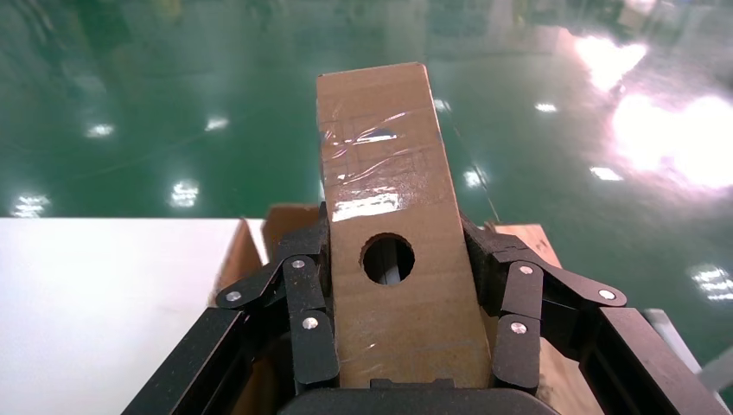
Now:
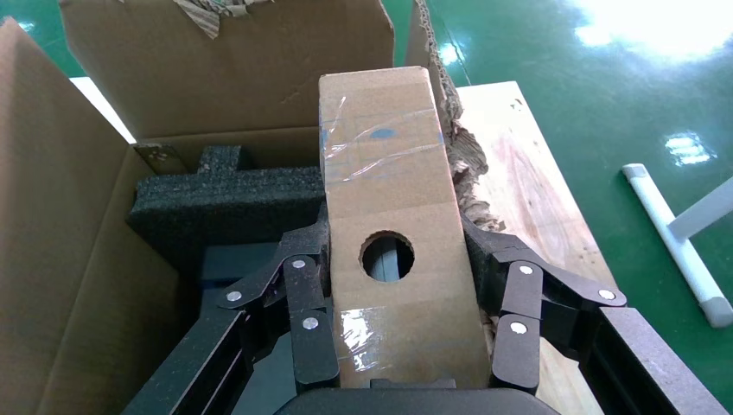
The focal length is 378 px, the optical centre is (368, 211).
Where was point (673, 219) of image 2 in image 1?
[700, 370]
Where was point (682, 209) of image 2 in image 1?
[707, 360]
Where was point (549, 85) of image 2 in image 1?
[570, 228]
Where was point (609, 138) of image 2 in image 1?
[629, 282]
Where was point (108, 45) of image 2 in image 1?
[287, 232]
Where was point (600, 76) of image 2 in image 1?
[617, 223]
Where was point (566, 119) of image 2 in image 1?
[587, 261]
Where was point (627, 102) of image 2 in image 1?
[644, 249]
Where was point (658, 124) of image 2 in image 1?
[675, 273]
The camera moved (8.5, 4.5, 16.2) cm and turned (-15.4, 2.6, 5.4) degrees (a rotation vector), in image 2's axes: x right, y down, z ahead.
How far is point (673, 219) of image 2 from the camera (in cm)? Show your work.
Same point in image 1: (700, 370)
Lens distortion: small
Without the rotation = (700, 370) rotated by (15.4, -2.6, -5.4) degrees = (660, 229)
Shift in x = 660 − 673 = -13 px
Pixels from centre = 660 − 368 = 292 px
Depth = (focal length × move right − pixels from centre × move ahead) / shift = (378 × 8.5 − 292 × 16.2) / (-13) = (3213 − 4730.4) / (-13) = -1517.4 / (-13) = 116.7 cm
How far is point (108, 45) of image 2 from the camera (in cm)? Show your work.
Same point in image 1: (287, 232)
Lens distortion: small
Without the rotation = (287, 232) rotated by (15.4, -2.6, -5.4) degrees = (265, 138)
Shift in x = 265 − 108 = 157 px
Pixels from centre = 265 − 368 = -103 px
Depth = (focal length × move right − pixels from centre × move ahead) / shift = (378 × 8.5 − (-103) × 16.2) / 157 = (3213 − (-1668.6)) / 157 = 4881.6 / 157 = 31.1 cm
